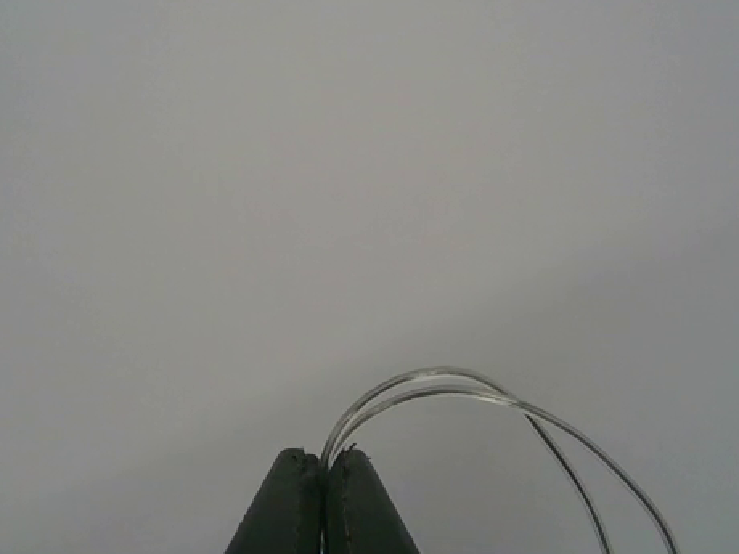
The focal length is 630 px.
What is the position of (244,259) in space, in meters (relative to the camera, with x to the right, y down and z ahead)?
(-0.065, -0.009, 0.327)

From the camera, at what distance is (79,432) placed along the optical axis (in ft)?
1.075

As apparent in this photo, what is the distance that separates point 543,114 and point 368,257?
118mm

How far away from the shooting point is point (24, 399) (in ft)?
1.060

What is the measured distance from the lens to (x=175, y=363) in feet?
1.079

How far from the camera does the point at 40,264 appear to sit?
0.317 metres

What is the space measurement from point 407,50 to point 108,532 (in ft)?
0.992

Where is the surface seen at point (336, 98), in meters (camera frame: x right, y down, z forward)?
(-0.017, -0.092, 0.322)

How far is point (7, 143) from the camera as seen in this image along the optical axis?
0.309 m

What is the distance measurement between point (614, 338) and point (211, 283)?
0.217m

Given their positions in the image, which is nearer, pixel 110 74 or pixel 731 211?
pixel 110 74

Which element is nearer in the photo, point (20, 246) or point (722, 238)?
point (20, 246)

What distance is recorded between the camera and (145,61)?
0.311 m

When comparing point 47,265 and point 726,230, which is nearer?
point 47,265

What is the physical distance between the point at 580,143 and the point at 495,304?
0.095 meters

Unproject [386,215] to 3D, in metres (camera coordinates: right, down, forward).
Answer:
(0.008, -0.032, 0.331)

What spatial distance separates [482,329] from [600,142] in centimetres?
11.6

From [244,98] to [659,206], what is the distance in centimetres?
22.6

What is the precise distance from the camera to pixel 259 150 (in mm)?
321

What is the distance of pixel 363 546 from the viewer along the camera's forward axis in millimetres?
64

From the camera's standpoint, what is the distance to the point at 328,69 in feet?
1.051
